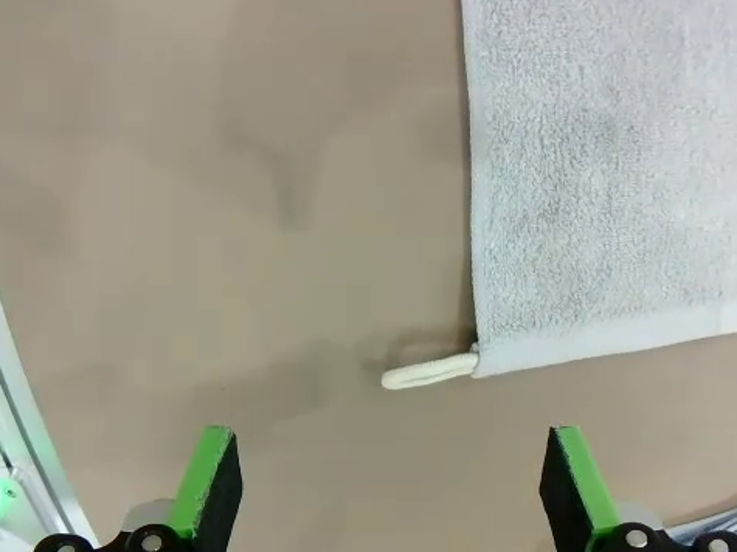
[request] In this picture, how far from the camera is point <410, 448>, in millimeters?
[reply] 233 millimeters
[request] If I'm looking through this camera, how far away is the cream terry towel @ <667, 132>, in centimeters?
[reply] 19.6 centimeters
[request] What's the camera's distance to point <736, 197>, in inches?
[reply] 8.3 inches
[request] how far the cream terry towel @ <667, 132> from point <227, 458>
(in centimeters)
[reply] 19.4 centimeters
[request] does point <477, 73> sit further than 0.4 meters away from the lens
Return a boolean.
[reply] false
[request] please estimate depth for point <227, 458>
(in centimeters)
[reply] 12.7 centimeters
